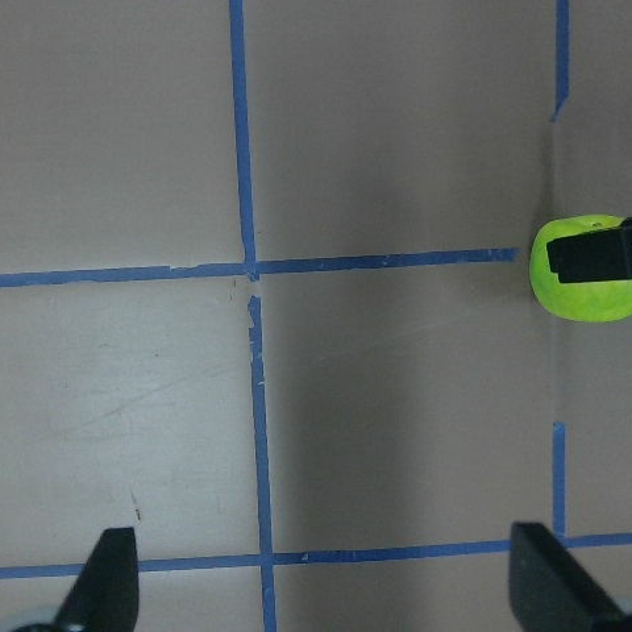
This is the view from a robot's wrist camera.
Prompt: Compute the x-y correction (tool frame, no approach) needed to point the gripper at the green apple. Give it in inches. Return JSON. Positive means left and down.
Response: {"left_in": -8.1, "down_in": -1.6}

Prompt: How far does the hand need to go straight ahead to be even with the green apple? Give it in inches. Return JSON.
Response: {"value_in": 10.1}

